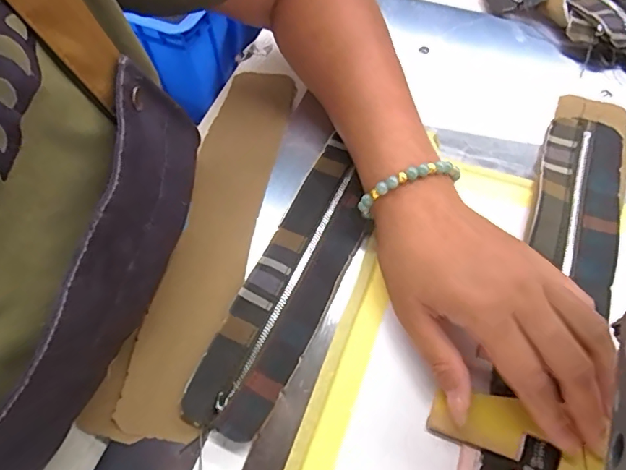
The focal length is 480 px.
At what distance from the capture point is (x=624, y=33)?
1.289 ft

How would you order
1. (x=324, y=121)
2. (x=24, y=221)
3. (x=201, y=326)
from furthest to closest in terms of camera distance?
(x=324, y=121) > (x=201, y=326) > (x=24, y=221)

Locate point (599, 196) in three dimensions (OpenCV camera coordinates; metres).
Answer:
(0.196, -0.026, 0.332)

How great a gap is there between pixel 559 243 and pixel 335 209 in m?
0.147

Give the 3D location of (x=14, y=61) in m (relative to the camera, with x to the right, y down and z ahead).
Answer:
(-0.122, -0.071, 0.199)

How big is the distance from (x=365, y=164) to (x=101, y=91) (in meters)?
0.158

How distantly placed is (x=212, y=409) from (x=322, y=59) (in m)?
0.238

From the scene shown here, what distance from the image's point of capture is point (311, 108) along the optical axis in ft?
1.275

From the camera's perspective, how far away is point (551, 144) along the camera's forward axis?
0.353 m

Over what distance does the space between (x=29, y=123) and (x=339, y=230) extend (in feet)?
0.614

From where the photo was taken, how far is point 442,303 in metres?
0.259

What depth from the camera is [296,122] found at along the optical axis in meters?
0.393

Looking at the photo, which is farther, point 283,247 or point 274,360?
point 283,247

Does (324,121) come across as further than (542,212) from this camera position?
Yes

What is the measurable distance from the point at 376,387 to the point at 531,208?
163 millimetres

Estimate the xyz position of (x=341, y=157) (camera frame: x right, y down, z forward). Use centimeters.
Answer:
(2.1, -5.6, 35.3)

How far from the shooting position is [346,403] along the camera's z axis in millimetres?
277

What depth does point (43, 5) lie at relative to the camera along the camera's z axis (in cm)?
21.1

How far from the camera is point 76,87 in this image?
0.230 meters

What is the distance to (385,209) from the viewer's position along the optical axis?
0.294m

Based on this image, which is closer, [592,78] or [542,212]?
[542,212]

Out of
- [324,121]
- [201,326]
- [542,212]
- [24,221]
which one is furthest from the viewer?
[324,121]

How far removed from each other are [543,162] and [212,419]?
0.279 meters
